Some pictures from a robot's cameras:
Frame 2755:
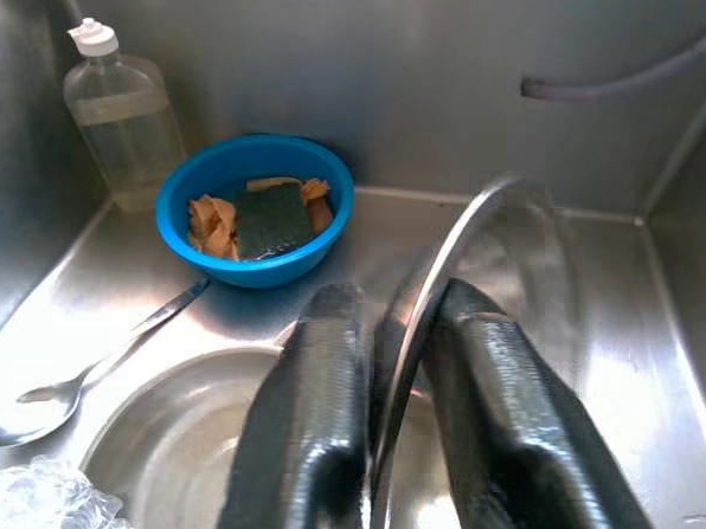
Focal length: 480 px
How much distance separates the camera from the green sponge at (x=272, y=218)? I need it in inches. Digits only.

15.9

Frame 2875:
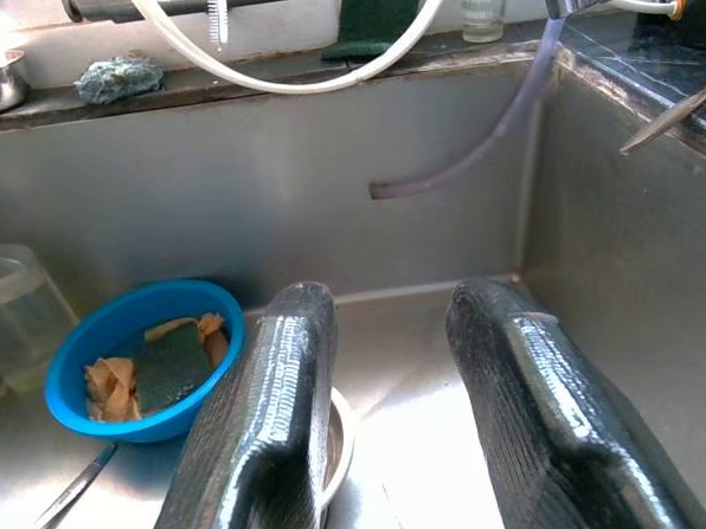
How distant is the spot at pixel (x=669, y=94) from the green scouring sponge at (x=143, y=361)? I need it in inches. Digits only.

16.9

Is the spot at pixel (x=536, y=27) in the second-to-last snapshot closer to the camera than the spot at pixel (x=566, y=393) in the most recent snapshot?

No.

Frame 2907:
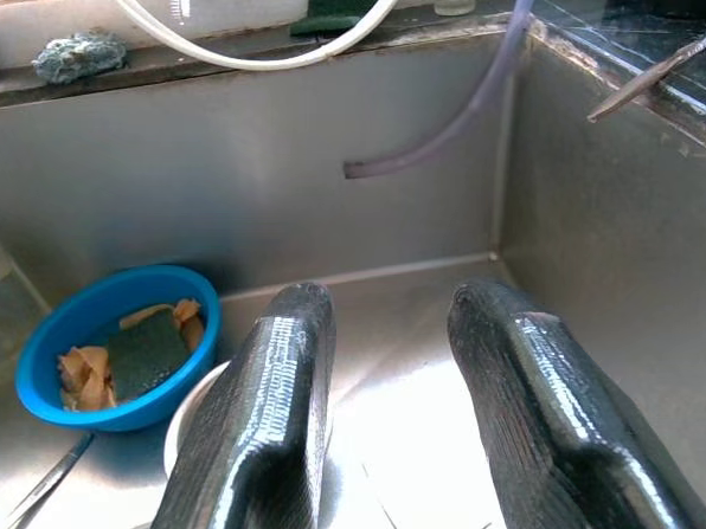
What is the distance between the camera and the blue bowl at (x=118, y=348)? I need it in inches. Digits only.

16.0

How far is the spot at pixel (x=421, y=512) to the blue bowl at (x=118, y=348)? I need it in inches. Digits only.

11.1

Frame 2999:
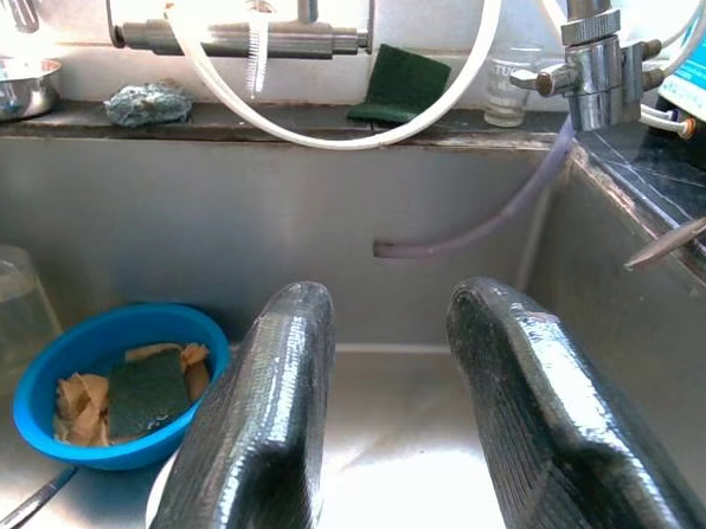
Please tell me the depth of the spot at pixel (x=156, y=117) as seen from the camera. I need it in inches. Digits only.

13.9

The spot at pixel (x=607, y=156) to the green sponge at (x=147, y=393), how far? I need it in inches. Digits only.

15.8

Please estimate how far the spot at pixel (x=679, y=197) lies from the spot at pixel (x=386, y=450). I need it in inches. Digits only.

10.9

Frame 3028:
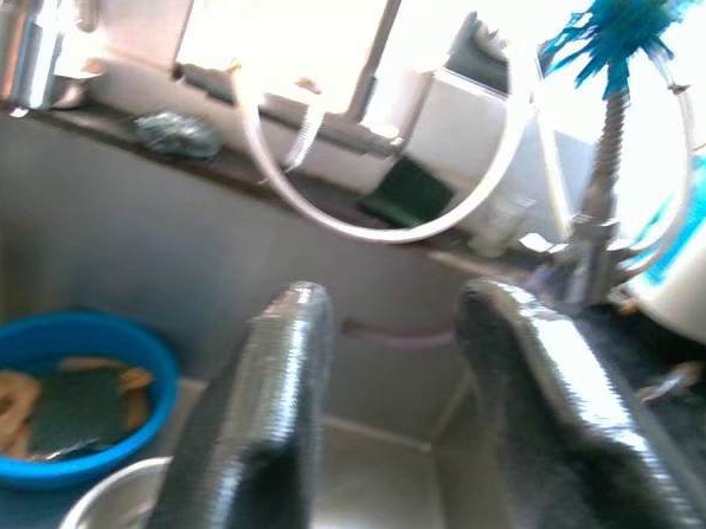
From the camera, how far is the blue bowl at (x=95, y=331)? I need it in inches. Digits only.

16.7

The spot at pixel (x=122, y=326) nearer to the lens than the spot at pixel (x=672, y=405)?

No.

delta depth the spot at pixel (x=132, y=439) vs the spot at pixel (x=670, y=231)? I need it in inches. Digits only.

2.4

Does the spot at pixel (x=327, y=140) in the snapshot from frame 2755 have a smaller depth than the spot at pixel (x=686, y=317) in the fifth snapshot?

No.

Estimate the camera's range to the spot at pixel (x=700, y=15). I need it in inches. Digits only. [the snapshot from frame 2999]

8.7

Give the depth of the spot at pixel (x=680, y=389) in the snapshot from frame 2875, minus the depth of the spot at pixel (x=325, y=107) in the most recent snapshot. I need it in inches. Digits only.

-4.7

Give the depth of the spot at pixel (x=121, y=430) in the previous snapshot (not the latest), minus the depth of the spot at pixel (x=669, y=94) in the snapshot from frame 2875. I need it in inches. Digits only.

5.1

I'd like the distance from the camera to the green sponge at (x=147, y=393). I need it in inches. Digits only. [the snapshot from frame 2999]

15.6

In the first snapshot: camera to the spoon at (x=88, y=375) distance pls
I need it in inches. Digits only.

13.3

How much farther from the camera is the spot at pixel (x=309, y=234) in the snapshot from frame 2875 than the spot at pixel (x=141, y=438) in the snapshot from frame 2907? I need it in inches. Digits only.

2.4

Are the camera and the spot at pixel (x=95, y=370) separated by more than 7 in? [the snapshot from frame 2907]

Yes.

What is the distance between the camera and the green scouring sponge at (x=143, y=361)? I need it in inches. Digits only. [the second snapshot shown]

16.3

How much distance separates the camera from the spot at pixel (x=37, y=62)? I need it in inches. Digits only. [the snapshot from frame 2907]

13.0

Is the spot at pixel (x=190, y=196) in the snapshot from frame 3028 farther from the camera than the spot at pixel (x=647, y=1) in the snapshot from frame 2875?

Yes.

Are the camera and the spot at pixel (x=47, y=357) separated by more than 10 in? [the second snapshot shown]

Yes.

